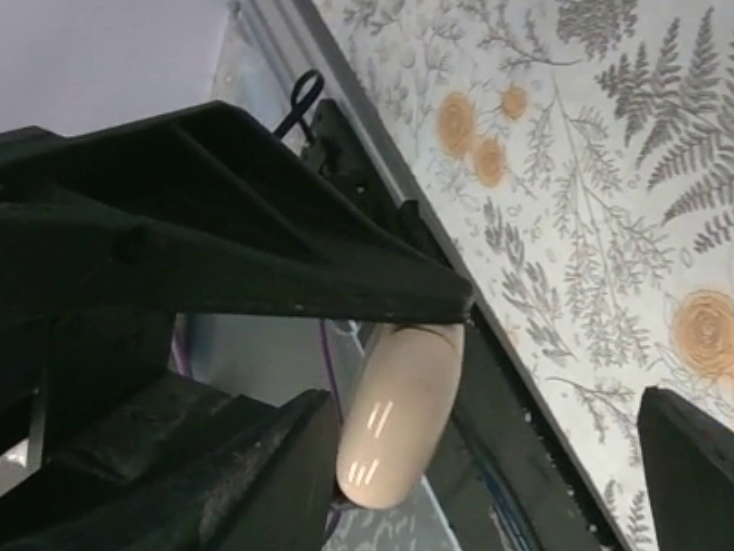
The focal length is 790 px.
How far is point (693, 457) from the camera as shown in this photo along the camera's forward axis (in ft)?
0.321

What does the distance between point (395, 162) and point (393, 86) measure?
51 mm

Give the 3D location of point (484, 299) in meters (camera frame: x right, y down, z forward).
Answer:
(0.072, 0.014, 0.474)

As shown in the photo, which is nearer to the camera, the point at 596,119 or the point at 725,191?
the point at 725,191

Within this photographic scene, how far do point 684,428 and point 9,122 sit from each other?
2.623ft

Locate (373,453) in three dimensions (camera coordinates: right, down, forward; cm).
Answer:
(0.2, 4.2, 18.5)

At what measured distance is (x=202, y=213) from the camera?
7.28 inches

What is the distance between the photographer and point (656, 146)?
348 mm

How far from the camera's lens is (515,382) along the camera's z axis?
1.494 ft

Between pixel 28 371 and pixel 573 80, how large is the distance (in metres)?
0.300

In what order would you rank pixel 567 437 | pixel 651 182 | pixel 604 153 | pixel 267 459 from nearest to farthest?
pixel 267 459 → pixel 651 182 → pixel 604 153 → pixel 567 437

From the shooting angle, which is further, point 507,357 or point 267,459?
point 507,357

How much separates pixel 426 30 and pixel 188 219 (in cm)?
35.8

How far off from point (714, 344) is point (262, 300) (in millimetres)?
237

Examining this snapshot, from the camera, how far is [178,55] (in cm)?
80.3

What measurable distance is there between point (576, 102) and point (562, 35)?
0.037 meters

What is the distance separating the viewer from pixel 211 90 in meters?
0.842

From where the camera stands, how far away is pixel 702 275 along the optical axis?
1.085ft

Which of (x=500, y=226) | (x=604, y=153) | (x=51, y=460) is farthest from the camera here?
(x=500, y=226)

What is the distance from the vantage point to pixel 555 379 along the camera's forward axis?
0.420 m

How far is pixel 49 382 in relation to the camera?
192mm

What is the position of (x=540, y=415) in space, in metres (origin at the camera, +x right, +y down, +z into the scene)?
(0.100, 0.080, 0.441)
